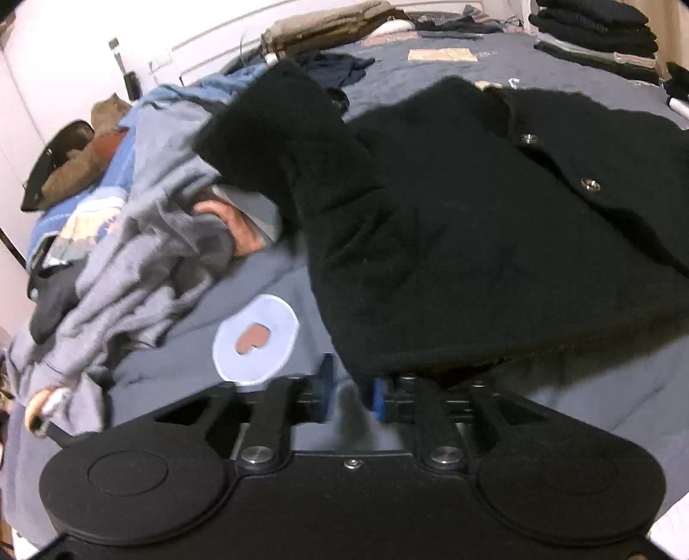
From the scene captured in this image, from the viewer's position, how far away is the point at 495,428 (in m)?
0.067

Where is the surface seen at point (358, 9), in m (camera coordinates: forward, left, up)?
(1.026, -0.027, 1.196)

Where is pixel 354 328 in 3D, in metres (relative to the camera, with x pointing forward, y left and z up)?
(0.148, -0.001, -0.021)

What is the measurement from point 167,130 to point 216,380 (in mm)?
377

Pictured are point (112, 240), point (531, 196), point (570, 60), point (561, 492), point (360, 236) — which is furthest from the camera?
point (570, 60)

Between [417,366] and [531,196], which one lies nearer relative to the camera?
[417,366]

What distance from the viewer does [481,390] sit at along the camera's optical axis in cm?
9.2

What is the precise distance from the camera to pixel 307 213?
177 mm

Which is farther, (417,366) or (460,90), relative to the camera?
(460,90)

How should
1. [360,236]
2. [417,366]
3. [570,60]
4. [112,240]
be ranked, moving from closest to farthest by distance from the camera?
1. [417,366]
2. [360,236]
3. [112,240]
4. [570,60]

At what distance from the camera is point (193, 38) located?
1127 mm

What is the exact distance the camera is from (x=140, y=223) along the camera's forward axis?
0.715 ft

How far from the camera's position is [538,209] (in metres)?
0.200

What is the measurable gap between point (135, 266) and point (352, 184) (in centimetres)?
19.3

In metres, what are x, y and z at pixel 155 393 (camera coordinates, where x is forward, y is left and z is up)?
(0.192, 0.142, -0.080)

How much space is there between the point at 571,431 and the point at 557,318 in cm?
9.7

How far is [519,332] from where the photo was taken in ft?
0.448

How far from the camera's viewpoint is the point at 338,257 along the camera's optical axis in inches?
6.41

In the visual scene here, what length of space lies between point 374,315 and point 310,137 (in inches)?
4.22

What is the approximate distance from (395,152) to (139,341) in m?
0.269

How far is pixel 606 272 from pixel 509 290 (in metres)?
0.075

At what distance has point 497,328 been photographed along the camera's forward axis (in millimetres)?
141

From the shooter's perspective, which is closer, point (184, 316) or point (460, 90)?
point (184, 316)
